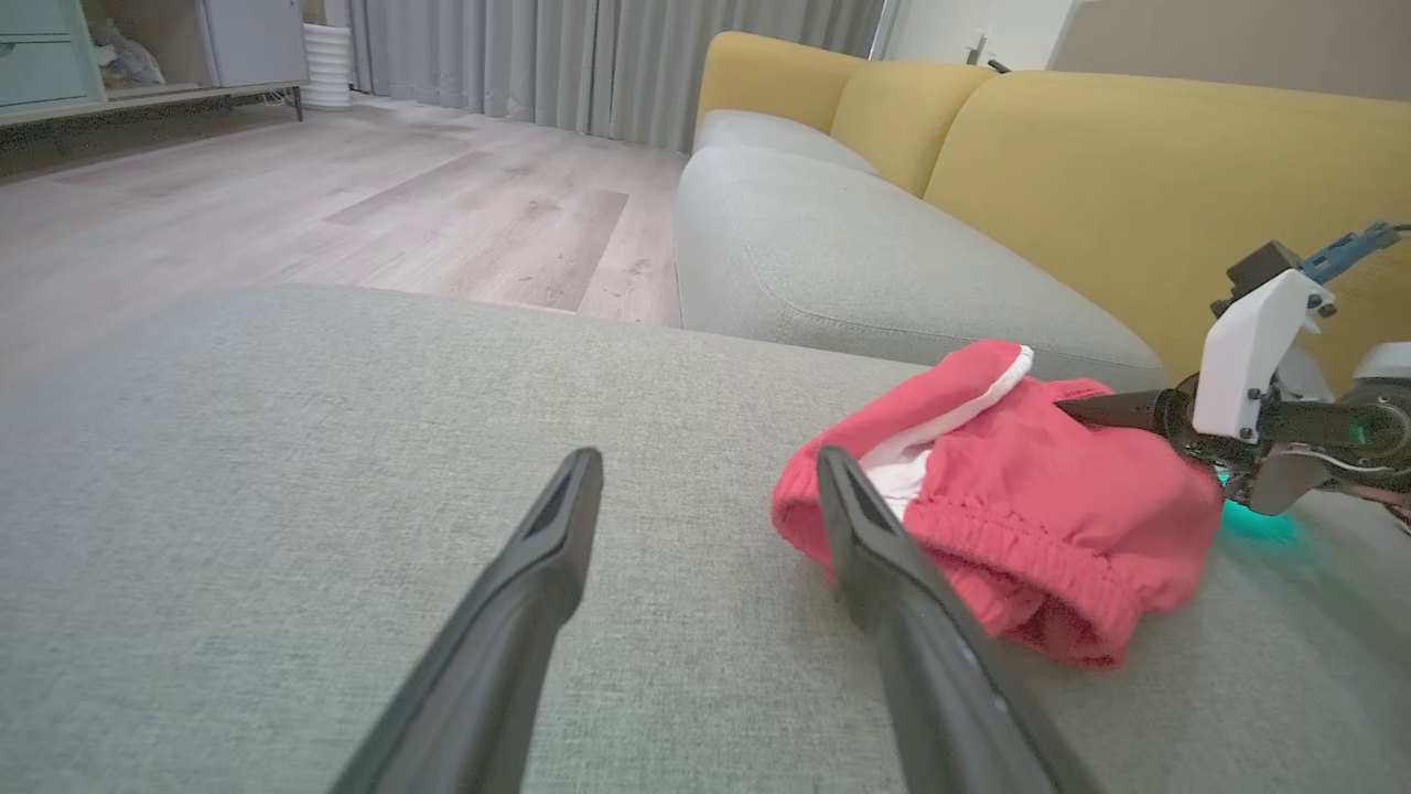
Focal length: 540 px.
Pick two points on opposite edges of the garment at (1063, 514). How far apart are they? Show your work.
Real span ≈ 13.5 cm
Edges: (843, 421), (1200, 572)
Span in pixels = √((1200 − 843)² + (572 − 421)²) = 388 px
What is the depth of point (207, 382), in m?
0.24
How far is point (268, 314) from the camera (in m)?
0.31
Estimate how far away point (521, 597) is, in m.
0.07
